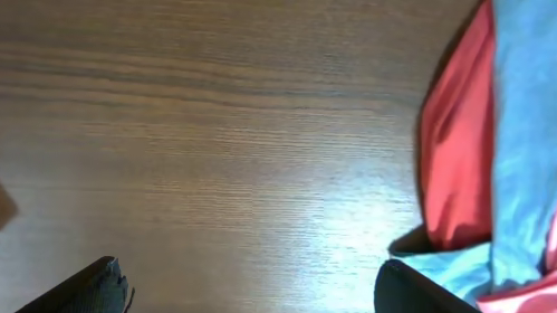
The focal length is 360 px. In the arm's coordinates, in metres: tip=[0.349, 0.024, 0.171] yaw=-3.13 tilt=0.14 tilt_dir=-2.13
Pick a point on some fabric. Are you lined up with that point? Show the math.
Fabric: at (554, 311)
Spot straight below the gripper: (232, 117)
Offset right in the image ≈ 0.244 m
Offset up in the image ≈ -0.144 m
Image right, in the arm's axes = (cos(yaw), sin(yaw)) = (cos(-3.13), sin(-3.13)) = (-1.000, -0.012)
Image up, in the arm's axes = (-sin(yaw), cos(yaw)) = (0.012, -1.000)
Move = offset right · image right + offset up · image up = 0.244 · (-1.000, -0.012) + (-0.144) · (0.012, -1.000) = (-0.246, 0.141) m
New position = tip + move = (0.349, 0.024) + (-0.246, 0.141) = (0.103, 0.165) m
Distance to move = √((-0.246)² + 0.141²) = 0.284 m
Lined up (within 0.02 m)? 0.284 ≥ 0.02, so no
